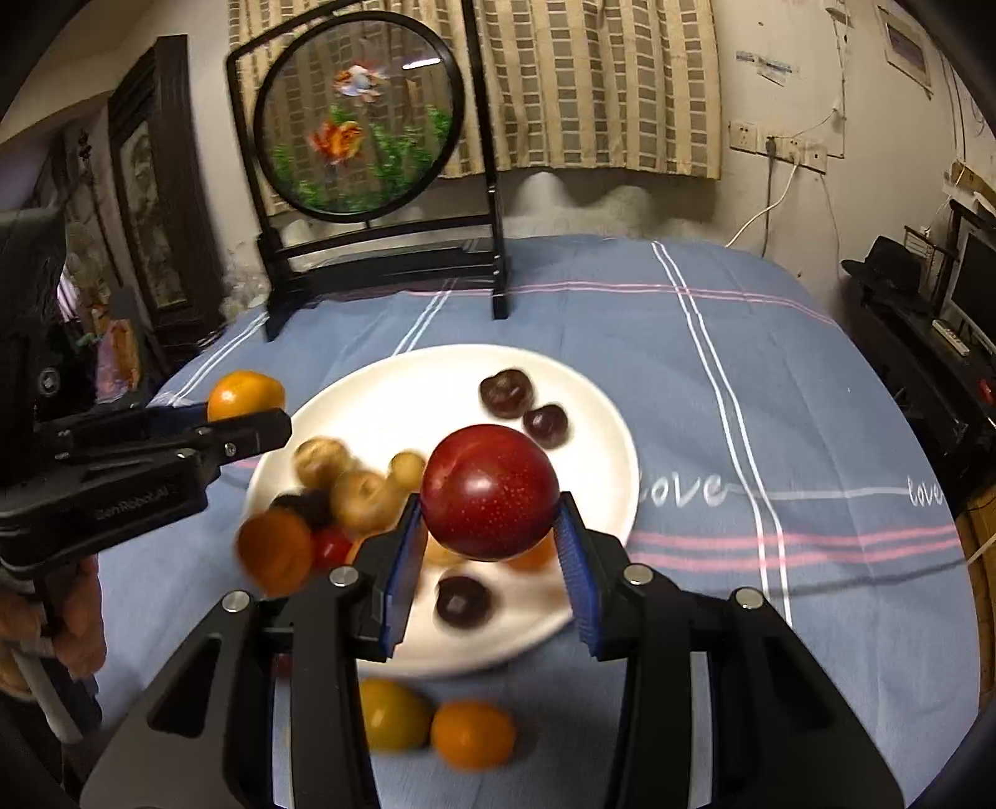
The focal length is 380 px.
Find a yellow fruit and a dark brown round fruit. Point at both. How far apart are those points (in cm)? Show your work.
Yellow fruit: at (243, 391), depth: about 14.5 cm
Dark brown round fruit: at (506, 394), depth: about 28.1 cm
Gap across the image: about 12.1 cm
Depth gap = 28.1 - 14.5 = 13.6 cm
Straight-line distance = sqrt(gap across the image^2 + depth gap^2) = sqrt(12.1^2 + 13.6^2) = 18.2 cm
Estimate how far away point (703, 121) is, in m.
0.61
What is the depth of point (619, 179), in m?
0.88
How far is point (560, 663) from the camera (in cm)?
15.7
